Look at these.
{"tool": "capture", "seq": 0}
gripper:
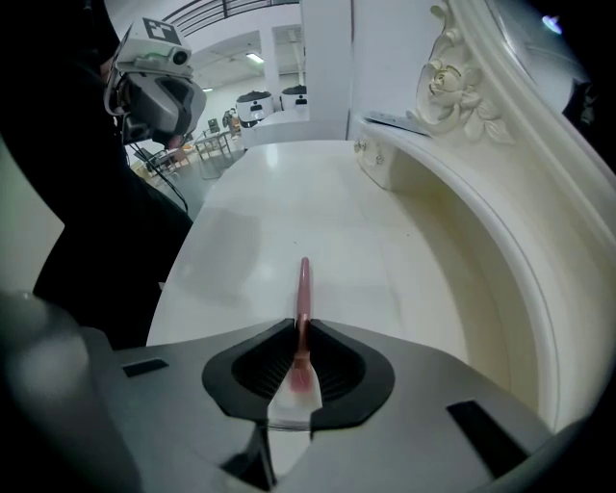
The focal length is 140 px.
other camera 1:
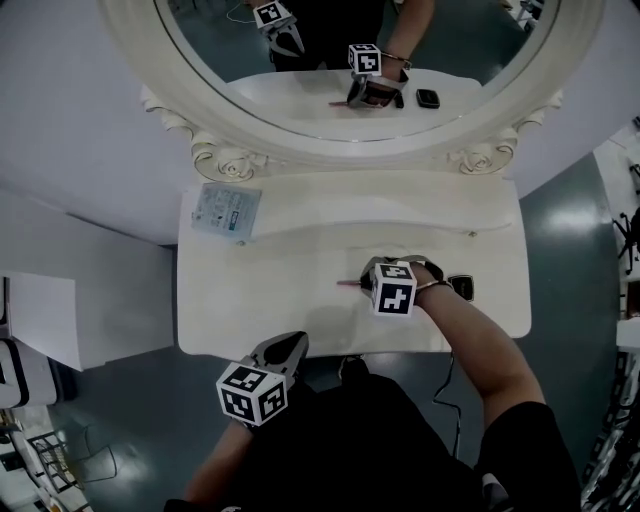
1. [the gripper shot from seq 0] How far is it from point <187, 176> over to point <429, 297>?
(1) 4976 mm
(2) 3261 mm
2
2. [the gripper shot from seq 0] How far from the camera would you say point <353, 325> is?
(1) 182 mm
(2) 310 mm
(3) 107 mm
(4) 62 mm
3
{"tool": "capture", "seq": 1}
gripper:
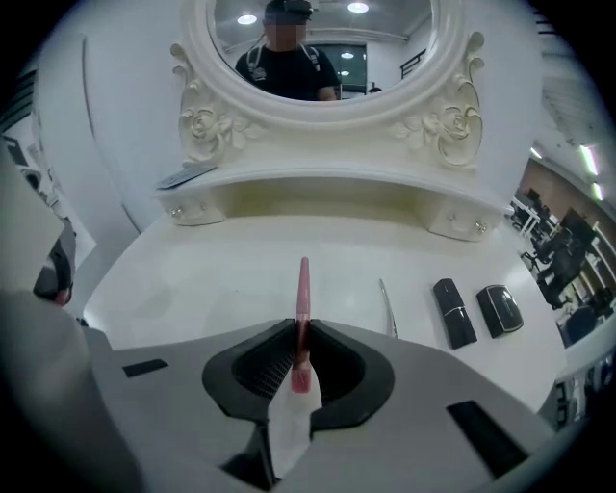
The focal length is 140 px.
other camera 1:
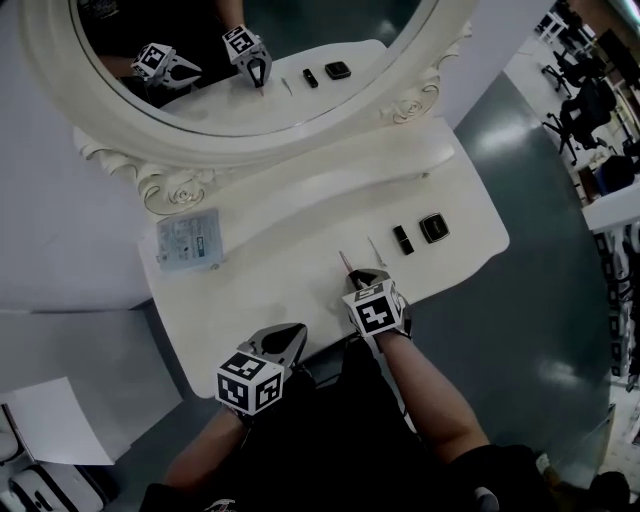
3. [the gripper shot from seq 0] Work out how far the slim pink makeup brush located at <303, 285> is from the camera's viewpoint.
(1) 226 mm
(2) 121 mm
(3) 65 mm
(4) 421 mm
2
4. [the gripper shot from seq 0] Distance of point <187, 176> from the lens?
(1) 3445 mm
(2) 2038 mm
2
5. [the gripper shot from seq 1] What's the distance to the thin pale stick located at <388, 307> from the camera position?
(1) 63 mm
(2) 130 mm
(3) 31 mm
2
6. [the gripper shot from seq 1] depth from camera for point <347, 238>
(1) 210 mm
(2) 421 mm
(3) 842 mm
1
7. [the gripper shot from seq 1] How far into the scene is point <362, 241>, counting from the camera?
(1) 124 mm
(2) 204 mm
2
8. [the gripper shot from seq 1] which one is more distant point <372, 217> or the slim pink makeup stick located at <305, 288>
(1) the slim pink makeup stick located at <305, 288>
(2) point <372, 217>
2
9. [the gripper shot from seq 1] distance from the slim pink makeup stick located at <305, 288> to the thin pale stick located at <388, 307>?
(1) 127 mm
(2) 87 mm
2
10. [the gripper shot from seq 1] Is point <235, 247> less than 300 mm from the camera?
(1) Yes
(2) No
1
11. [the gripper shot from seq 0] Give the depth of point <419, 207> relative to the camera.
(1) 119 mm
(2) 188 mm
2
